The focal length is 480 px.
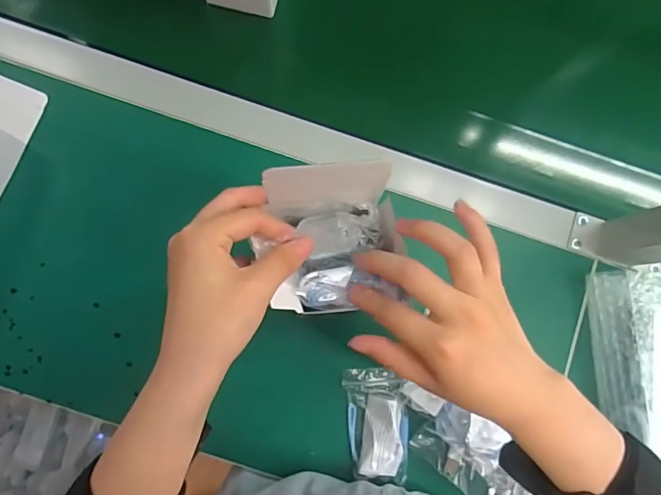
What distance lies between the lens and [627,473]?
26.8cm

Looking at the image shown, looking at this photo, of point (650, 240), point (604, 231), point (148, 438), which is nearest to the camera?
point (148, 438)

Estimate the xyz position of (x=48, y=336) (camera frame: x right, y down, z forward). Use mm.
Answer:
(-267, 85, 460)

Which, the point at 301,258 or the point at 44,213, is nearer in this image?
the point at 301,258

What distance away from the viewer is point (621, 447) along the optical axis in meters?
0.28

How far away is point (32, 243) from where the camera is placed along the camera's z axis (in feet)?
1.54

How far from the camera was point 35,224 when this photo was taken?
0.47 m

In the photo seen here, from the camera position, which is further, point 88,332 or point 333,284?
point 88,332

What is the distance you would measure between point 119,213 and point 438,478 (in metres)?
0.40

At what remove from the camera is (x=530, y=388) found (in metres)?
0.27

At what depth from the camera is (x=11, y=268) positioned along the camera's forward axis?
46.9 cm

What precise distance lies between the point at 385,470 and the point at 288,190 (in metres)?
0.30

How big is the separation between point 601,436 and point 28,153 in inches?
21.14

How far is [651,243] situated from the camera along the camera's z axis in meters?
0.44

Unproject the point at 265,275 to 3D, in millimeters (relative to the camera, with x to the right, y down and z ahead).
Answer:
(-36, 15, 269)

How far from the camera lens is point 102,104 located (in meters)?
0.47

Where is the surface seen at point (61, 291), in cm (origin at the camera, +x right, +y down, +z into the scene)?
(-25.8, 4.2, 46.7)

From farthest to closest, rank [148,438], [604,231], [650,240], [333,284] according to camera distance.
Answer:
[604,231], [650,240], [333,284], [148,438]

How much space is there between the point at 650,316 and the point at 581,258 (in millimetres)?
86

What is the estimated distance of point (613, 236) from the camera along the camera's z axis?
47.8cm

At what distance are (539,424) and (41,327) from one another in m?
0.44

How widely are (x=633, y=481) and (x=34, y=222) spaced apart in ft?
1.71

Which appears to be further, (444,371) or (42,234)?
(42,234)
